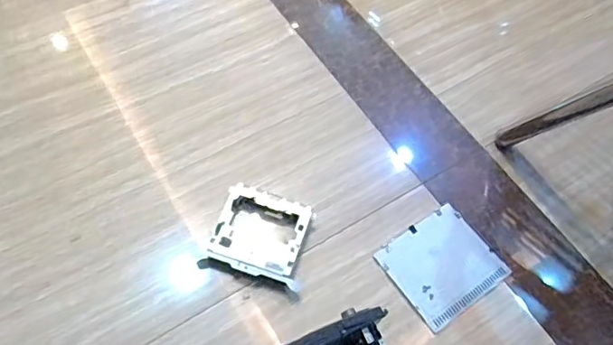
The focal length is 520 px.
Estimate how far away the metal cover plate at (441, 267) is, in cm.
86.9
